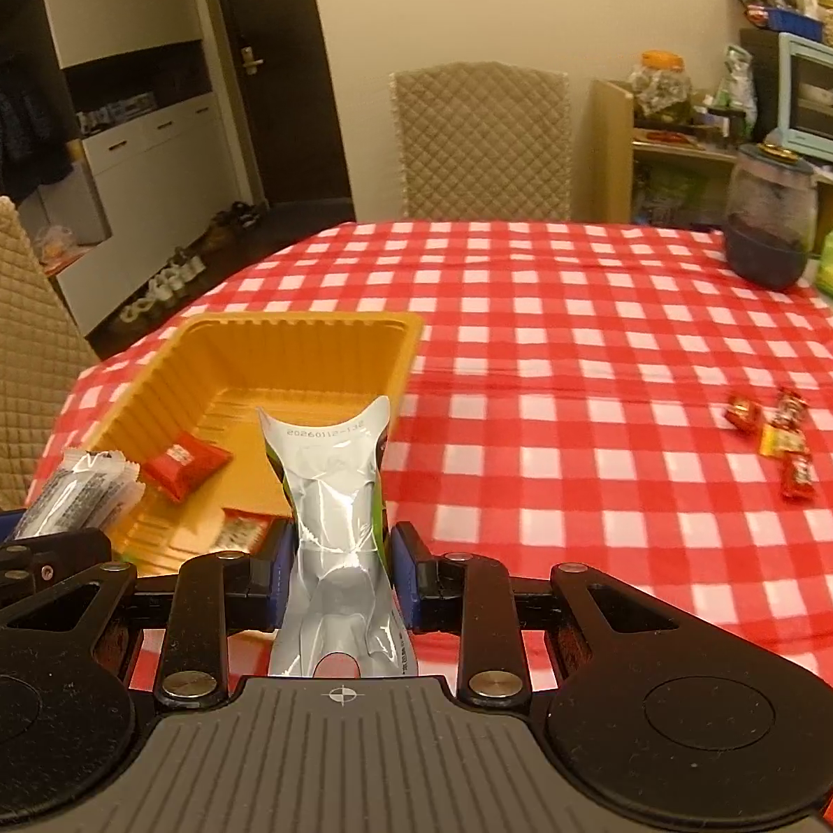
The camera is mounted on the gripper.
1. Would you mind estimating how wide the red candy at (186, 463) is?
4 cm
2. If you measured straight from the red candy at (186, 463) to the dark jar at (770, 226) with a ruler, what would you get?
66 cm
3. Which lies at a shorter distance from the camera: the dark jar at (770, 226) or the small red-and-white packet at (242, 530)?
the small red-and-white packet
